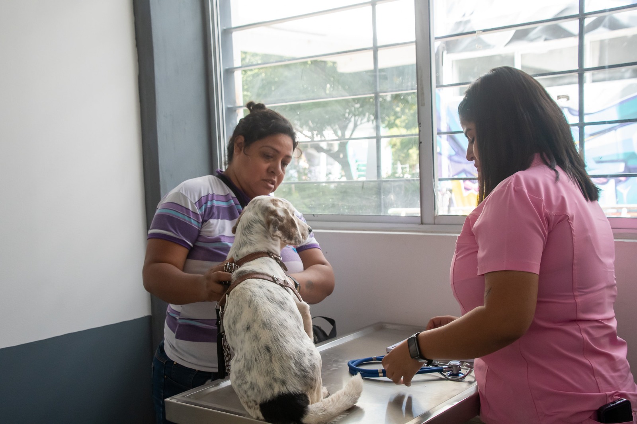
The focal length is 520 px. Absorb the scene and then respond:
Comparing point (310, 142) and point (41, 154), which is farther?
point (310, 142)

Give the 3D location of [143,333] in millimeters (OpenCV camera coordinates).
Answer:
(-911, 635, 2697)

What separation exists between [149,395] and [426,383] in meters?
1.71

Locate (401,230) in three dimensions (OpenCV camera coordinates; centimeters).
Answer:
(39, 9, 243)

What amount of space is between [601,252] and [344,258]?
1.39 meters

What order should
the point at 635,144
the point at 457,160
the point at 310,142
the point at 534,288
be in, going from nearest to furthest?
the point at 534,288, the point at 635,144, the point at 457,160, the point at 310,142

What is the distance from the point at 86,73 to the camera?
2.48 m

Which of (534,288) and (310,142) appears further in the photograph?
(310,142)

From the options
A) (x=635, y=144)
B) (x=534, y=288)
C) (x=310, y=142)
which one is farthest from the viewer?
(x=310, y=142)

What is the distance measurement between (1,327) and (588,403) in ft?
7.04

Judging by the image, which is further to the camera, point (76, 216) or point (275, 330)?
point (76, 216)

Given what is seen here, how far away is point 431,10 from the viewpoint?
91.4 inches

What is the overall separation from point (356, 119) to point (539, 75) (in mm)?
893

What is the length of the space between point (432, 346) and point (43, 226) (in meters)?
1.84

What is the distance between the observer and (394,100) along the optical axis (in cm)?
252

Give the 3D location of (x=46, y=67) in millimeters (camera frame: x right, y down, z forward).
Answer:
(-1218, -649, 2316)

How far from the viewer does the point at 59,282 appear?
233 cm

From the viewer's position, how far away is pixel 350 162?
2684 millimetres

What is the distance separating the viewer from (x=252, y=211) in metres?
1.62

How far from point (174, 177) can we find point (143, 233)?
1.11ft

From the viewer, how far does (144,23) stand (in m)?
2.67

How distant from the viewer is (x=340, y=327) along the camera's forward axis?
2.52 meters

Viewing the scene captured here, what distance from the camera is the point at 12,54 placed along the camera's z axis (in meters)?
2.19
